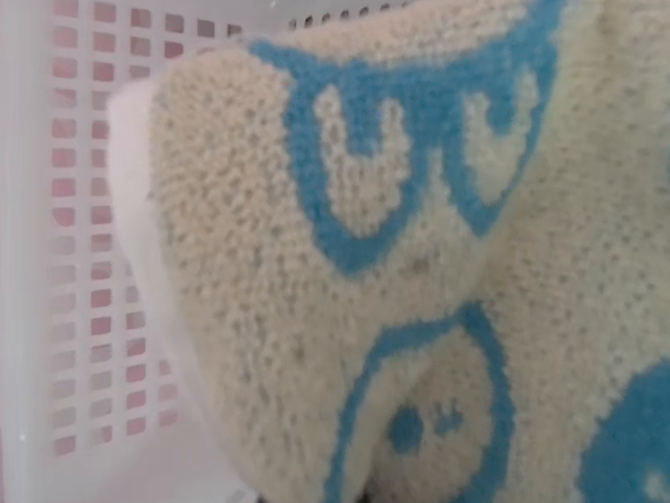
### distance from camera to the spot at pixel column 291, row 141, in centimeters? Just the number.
6.8

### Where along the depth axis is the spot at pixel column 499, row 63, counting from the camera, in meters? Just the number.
0.072

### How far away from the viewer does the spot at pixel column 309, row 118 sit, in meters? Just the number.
0.068

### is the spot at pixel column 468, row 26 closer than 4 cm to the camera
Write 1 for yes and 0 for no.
0

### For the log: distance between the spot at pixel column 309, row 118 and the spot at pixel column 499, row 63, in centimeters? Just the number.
2.7

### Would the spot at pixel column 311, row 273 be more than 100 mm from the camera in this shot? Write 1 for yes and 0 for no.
0

